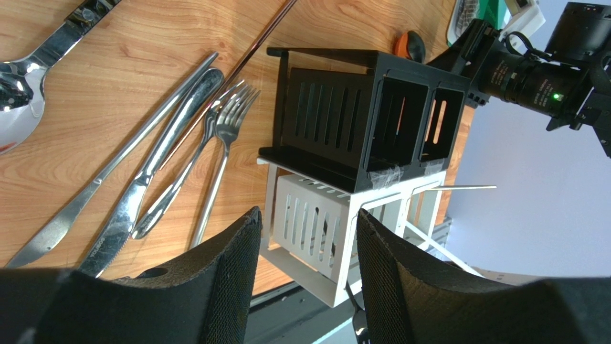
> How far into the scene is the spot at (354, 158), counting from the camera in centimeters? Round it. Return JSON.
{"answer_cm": 26}
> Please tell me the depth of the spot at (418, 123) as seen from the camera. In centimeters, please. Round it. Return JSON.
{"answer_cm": 29}
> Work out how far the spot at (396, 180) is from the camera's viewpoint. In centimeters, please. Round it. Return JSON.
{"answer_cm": 29}
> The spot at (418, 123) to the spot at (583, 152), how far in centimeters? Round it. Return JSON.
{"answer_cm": 61}
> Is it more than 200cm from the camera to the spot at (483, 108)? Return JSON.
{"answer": false}
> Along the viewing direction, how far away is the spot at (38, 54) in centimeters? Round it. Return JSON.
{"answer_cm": 18}
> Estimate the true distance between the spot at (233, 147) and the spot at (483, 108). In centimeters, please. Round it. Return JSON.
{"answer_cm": 71}
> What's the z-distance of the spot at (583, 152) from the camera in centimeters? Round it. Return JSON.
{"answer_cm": 66}
